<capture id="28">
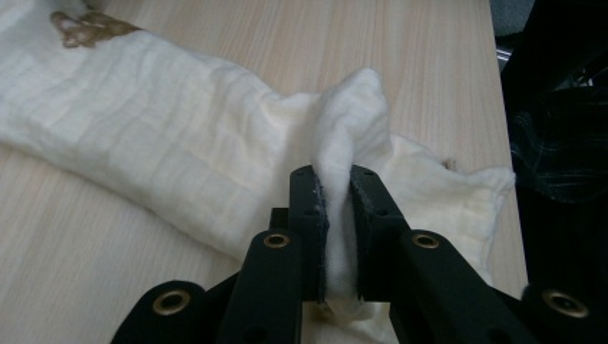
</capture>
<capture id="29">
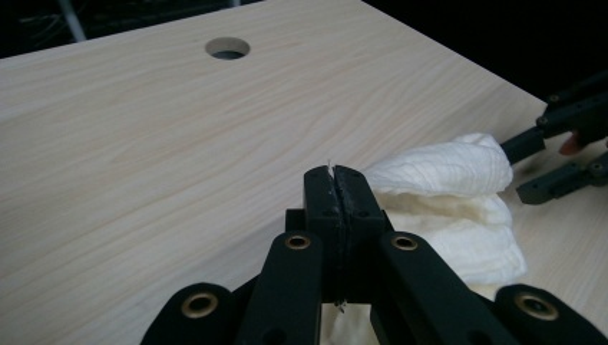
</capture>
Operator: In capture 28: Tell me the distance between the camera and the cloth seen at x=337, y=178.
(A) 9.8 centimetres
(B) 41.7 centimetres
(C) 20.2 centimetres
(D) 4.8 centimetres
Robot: A
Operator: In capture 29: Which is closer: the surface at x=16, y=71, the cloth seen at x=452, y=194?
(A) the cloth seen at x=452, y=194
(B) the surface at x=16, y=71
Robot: A
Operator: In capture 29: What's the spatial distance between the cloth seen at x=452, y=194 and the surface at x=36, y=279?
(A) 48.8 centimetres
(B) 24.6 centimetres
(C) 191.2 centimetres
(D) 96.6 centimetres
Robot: B
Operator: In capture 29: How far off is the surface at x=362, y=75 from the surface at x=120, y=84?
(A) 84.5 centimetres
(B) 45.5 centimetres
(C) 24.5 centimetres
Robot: C
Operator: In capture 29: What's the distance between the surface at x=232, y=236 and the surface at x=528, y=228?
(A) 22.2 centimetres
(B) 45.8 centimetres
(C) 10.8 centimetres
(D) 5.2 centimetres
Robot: A
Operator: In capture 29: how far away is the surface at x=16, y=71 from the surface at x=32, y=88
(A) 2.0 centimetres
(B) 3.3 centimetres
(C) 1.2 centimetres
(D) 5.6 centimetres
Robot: B
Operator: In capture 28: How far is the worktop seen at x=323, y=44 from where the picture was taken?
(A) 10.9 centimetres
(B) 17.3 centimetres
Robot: B
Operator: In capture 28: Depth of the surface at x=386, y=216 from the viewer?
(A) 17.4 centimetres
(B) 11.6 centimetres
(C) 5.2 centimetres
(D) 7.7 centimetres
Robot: D
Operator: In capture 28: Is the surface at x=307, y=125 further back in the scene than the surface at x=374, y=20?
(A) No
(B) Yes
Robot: A
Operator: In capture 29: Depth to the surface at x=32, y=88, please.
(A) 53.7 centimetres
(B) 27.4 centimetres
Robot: B
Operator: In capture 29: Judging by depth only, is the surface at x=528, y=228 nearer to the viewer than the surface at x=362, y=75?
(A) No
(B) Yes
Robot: B
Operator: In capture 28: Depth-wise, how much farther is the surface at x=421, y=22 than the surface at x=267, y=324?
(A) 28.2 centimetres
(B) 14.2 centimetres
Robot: B
